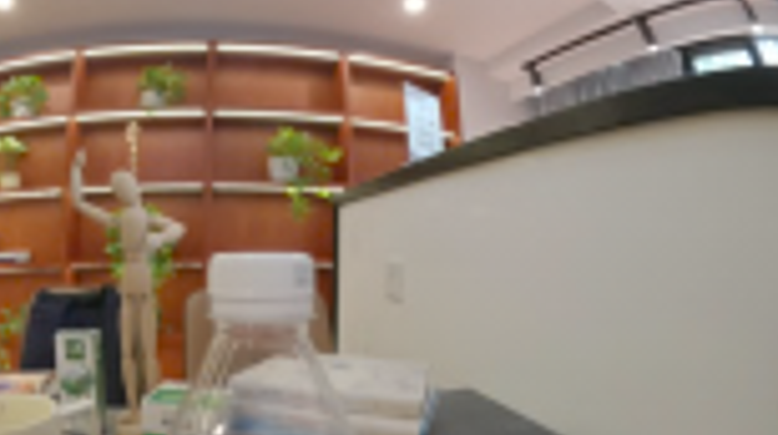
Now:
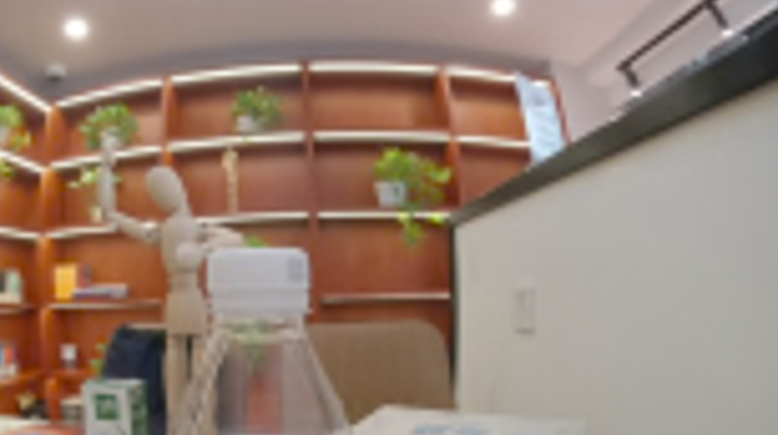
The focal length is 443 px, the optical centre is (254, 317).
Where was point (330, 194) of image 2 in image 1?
[225, 167]
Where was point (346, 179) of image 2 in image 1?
[241, 154]
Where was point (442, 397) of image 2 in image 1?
[324, 347]
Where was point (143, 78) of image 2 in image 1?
[58, 50]
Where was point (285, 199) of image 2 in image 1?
[182, 171]
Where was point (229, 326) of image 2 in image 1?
moved
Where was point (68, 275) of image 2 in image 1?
out of view
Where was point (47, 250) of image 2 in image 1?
out of view
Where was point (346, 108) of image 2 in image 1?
[247, 88]
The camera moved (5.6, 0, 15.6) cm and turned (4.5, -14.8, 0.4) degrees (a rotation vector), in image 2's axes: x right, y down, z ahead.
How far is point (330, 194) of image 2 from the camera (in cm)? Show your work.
Same point in image 1: (225, 167)
Lens distortion: small
Corrected for the turn = (225, 167) rotated by (-4.5, 14.8, -0.4) degrees = (339, 203)
Disparity in x = 339 - 330 = 9 px, too small to triangulate
Depth ~ 232.0 cm
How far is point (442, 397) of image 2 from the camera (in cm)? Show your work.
Same point in image 1: (324, 347)
Lens distortion: too large to triangulate
Depth ~ 95.0 cm
